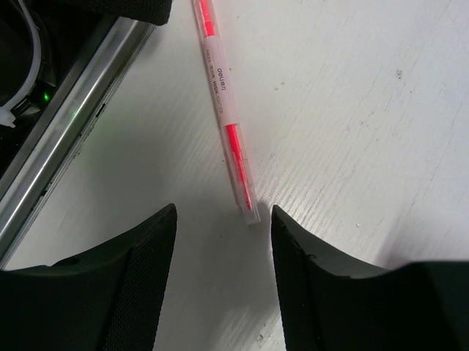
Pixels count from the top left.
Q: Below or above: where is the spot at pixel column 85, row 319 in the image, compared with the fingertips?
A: Below.
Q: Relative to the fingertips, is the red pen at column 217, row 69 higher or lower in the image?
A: Higher.
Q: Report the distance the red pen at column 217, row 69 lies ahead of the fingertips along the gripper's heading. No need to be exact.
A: 6 cm.
